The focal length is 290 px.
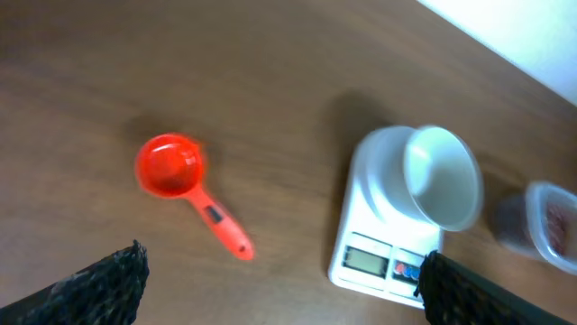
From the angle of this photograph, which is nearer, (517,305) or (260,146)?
(517,305)

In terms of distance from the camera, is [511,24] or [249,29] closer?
[249,29]

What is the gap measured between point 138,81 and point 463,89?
53.8 cm

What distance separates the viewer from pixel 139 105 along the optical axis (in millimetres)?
296

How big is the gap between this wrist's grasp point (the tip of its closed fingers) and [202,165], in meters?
0.20

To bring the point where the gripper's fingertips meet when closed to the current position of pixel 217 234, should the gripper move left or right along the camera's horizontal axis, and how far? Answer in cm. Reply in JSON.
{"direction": "left", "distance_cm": 6.9}

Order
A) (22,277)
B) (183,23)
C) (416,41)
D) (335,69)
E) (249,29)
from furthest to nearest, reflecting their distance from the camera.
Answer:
1. (416,41)
2. (335,69)
3. (249,29)
4. (183,23)
5. (22,277)

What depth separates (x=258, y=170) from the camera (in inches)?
13.11

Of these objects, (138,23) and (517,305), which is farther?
(138,23)

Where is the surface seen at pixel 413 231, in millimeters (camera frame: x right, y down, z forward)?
(158, 87, 370)

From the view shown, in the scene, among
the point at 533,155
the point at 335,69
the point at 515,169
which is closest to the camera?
the point at 335,69

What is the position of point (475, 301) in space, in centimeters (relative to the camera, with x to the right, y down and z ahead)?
(4.7, 3.5, 7.3)

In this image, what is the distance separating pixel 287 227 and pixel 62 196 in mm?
215

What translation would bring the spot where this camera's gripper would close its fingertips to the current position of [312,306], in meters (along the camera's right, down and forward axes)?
(0.027, 0.125, 0.228)

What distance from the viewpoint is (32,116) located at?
0.841 ft

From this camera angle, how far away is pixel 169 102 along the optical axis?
0.31 metres

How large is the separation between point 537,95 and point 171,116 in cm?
77.5

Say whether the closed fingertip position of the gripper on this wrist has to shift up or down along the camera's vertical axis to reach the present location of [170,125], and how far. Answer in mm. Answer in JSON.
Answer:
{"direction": "up", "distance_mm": 73}

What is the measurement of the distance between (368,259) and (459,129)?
0.31m

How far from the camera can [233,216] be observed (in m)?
0.31

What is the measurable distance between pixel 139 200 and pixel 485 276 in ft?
1.64

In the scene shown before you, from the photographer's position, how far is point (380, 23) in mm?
483

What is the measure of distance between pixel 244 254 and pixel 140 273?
0.21 m

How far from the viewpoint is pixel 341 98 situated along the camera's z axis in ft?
1.34

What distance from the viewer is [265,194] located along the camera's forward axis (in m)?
0.33

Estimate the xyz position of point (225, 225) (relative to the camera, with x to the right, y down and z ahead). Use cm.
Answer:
(-6.1, 6.1, 28.5)

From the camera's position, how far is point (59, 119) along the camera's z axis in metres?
0.26
